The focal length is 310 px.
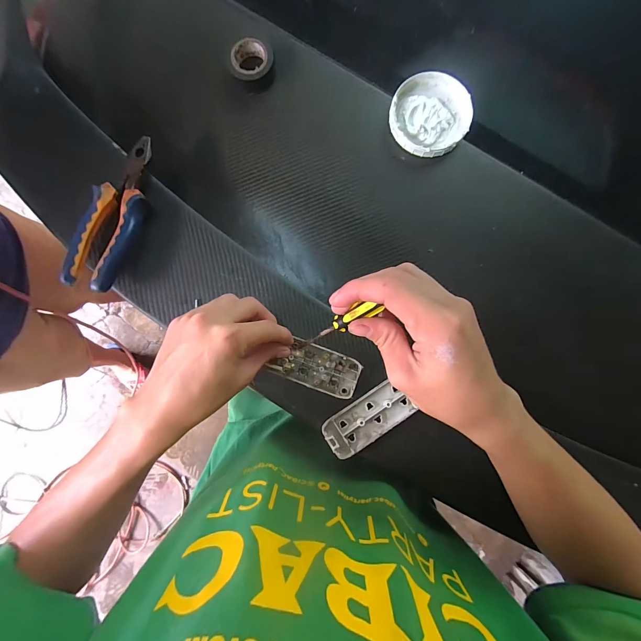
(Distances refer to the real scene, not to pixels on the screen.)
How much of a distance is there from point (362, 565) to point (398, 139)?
43.3 centimetres

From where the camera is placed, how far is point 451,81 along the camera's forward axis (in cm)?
36.5

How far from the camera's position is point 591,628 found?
22.6cm

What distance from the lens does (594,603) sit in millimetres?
238

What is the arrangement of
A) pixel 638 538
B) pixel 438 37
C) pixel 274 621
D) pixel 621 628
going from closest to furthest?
pixel 274 621 < pixel 621 628 < pixel 638 538 < pixel 438 37

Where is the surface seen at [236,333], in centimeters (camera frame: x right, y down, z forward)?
(-6.7, 1.0, 24.4)

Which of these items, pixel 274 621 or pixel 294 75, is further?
pixel 294 75

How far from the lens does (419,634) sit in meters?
0.193

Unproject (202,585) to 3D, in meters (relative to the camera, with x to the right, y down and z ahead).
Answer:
(-0.078, 0.175, 0.201)

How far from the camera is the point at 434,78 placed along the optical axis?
0.372 m

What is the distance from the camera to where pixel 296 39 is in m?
0.396

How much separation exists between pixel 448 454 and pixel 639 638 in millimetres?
165

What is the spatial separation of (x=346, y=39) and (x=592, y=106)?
307 mm

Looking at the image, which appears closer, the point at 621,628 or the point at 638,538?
the point at 621,628

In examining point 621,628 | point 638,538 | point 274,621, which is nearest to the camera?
point 274,621

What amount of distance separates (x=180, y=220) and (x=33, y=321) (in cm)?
51.9

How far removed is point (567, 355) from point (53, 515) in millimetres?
544

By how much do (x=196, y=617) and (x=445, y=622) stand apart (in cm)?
17.0

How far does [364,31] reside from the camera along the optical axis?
0.385 m

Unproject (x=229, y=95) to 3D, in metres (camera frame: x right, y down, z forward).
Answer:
(-0.115, -0.285, 0.387)

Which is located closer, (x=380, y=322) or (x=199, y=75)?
(x=380, y=322)

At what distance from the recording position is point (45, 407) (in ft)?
4.122

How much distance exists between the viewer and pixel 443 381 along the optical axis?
0.644 ft
